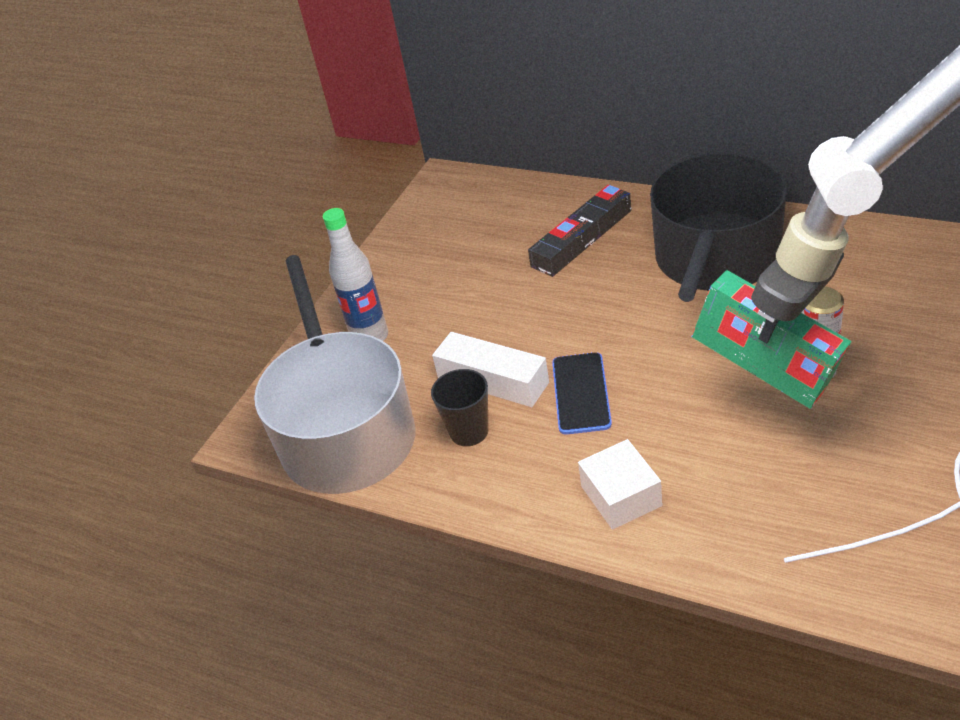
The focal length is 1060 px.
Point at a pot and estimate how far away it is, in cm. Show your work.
Location: (334, 402)
Endpoints: (255, 406), (387, 344)
Apparent size = √((387 − 255)² + (406 − 344)²) = 146 px
Physical size ≈ 19.8 cm
Depth = focal length × physical size / apparent size = 1060 × 19.8 / 146 = 143.8 cm
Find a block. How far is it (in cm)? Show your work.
Location: (495, 366)
Endpoints: (435, 353), (546, 384)
Apparent size = √((546 − 435)² + (384 − 353)²) = 115 px
Physical size ≈ 16.7 cm
Depth = focal length × physical size / apparent size = 1060 × 16.7 / 115 = 153.9 cm
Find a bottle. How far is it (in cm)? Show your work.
Location: (353, 280)
Endpoints: (332, 282), (370, 270)
Apparent size = √((370 − 332)² + (282 − 270)²) = 40 px
Physical size ≈ 5.8 cm
Depth = focal length × physical size / apparent size = 1060 × 5.8 / 40 = 153.7 cm
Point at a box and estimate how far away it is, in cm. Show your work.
Location: (620, 484)
Endpoints: (605, 450), (637, 517)
Apparent size = √((637 − 605)² + (517 − 450)²) = 74 px
Physical size ≈ 9.2 cm
Depth = focal length × physical size / apparent size = 1060 × 9.2 / 74 = 131.8 cm
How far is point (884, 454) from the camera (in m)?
1.34
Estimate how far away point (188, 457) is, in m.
2.73
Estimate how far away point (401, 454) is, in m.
1.44
